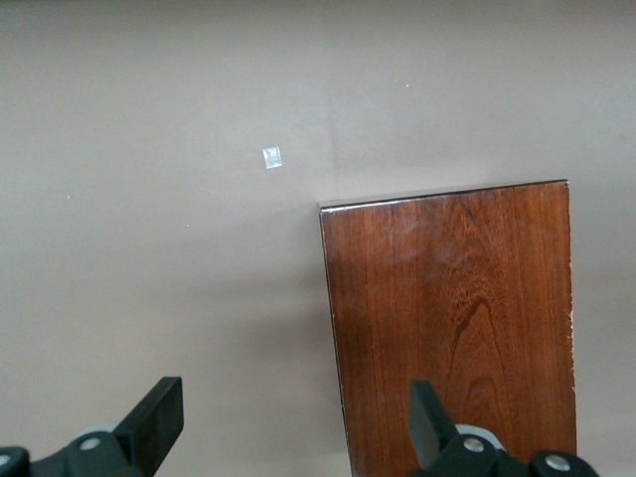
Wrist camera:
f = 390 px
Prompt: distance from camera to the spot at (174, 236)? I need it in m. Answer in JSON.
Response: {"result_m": 0.588}

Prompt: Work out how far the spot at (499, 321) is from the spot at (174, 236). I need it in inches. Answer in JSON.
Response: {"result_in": 18.2}

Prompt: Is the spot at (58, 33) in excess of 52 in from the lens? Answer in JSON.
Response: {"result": false}

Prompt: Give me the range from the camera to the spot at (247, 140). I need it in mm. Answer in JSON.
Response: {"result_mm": 575}

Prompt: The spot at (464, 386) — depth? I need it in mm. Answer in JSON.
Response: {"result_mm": 414}

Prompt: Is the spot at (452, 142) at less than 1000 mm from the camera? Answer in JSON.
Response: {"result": true}

